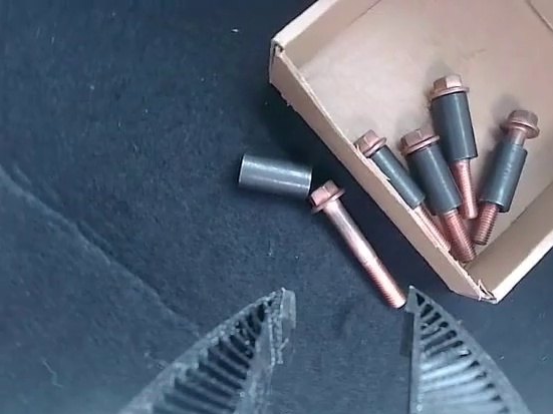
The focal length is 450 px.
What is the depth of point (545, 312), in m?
0.26
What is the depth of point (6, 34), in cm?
21.4
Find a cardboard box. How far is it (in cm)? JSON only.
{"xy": [479, 45], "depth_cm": 25.2}
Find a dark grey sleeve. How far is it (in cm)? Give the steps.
Position in the image: (273, 175)
Endpoints: (239, 169), (310, 183)
Span in the image = √((310 - 239)² + (183 - 169)²) = 72 px
Real span ≈ 3.5 cm
Depth = focal length · real span / span in the image = 450 · 3.5 / 72 = 21.9 cm
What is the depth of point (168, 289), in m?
0.22
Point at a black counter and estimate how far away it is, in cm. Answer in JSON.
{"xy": [108, 110], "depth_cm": 22.1}
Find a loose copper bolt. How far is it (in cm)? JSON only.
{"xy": [357, 246], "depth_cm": 23.3}
